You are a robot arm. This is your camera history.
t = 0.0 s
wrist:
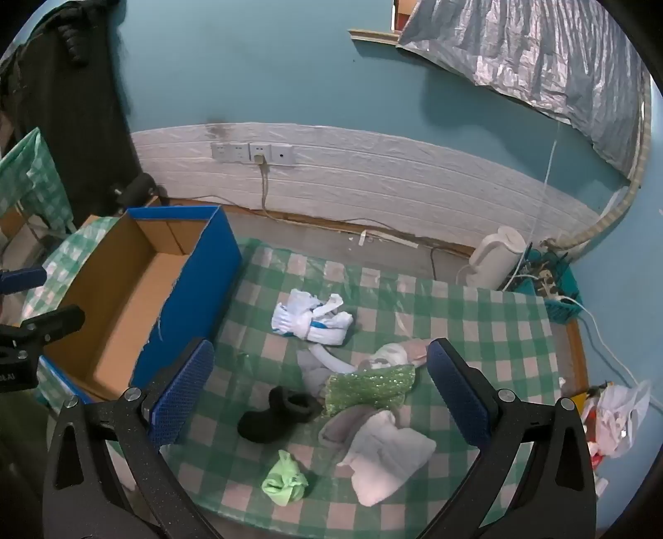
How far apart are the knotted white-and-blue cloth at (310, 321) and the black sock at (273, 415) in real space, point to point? 0.128 m
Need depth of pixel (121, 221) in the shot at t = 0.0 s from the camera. 0.352 m
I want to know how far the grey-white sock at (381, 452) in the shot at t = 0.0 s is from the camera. 0.209 m
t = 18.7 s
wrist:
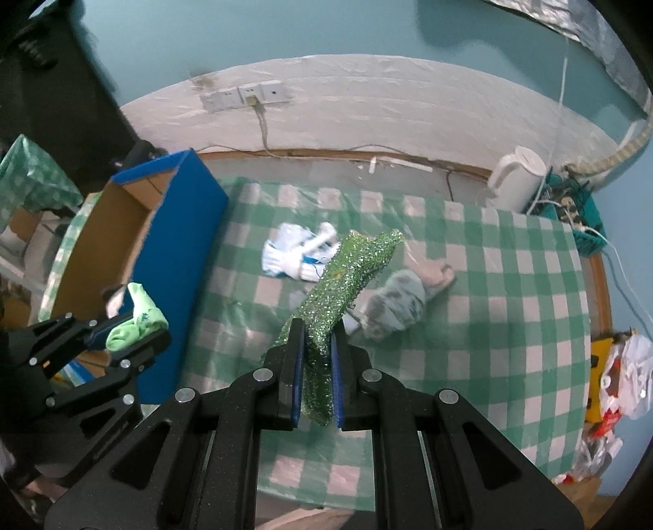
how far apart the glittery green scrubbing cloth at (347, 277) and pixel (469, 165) 0.912 m
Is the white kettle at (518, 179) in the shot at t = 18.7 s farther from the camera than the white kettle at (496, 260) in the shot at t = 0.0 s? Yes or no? No
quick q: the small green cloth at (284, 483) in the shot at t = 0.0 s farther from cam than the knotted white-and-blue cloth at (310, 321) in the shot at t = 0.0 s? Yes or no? No
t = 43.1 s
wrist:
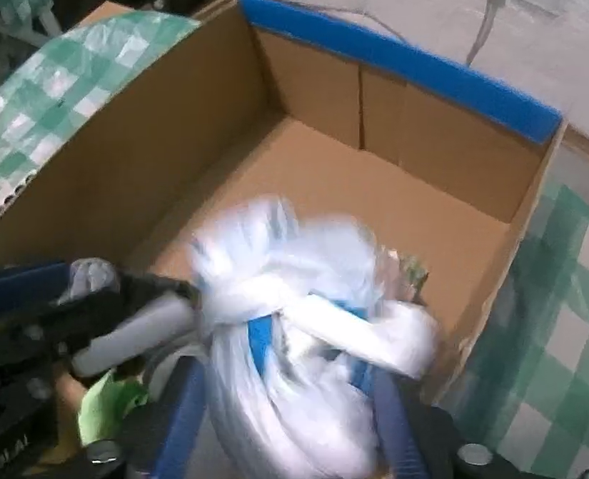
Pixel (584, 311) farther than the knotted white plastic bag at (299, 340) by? 0.109 m
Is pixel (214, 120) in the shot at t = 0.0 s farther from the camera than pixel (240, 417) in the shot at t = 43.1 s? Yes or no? Yes
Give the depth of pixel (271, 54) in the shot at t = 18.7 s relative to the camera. 0.549 m
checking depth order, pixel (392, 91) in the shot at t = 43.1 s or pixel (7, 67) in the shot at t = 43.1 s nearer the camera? Pixel (392, 91) in the shot at t = 43.1 s
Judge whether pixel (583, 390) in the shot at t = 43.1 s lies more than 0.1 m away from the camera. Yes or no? Yes
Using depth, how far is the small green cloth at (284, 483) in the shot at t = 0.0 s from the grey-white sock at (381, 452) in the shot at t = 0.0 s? 0.109 m
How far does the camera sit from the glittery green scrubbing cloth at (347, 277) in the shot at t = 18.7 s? 0.129 m
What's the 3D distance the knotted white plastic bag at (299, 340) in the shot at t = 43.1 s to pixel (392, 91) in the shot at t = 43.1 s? 0.185 m
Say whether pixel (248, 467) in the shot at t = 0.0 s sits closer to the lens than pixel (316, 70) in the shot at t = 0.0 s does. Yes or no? Yes
